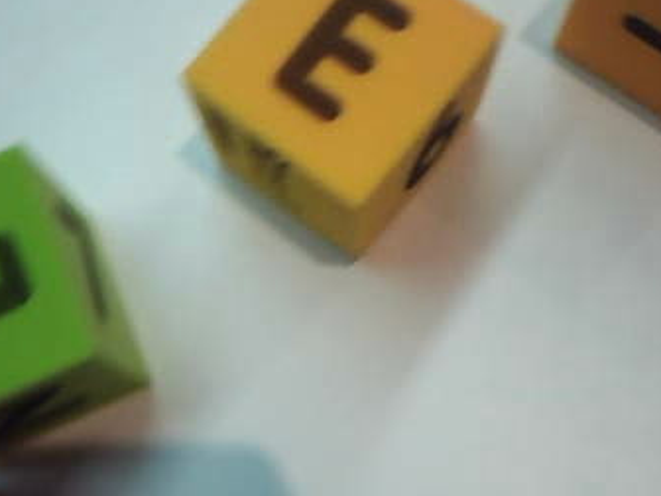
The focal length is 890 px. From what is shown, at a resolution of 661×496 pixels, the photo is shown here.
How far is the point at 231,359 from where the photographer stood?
228 millimetres

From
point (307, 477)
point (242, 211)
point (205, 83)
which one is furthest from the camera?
point (242, 211)

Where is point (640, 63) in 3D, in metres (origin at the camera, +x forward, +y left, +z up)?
(0.226, -0.075, 0.045)

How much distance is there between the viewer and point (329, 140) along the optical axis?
18.9cm

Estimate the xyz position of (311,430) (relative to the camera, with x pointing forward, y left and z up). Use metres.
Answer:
(0.222, 0.005, -0.046)

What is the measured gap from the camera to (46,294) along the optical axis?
0.184 meters

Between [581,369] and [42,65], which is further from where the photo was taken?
[42,65]

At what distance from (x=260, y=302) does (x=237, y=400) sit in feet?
0.086

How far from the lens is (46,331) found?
18.2cm

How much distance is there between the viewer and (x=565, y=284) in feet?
0.750

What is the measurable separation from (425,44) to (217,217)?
76 millimetres

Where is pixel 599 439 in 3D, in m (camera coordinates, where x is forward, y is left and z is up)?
(0.218, -0.064, -0.046)

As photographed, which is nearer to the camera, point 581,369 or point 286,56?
point 286,56

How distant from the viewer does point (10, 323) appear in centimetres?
18.3

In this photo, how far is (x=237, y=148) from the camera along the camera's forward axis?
213mm

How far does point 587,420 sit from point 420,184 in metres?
0.071

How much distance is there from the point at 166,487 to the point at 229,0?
0.445ft

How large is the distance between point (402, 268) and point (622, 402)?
62 millimetres

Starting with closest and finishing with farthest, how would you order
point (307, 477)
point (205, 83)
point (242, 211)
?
point (205, 83)
point (307, 477)
point (242, 211)

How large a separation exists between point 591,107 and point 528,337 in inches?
2.52

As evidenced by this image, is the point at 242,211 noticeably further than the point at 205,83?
Yes

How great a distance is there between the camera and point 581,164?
0.237 metres

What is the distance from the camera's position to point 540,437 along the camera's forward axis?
0.717 feet
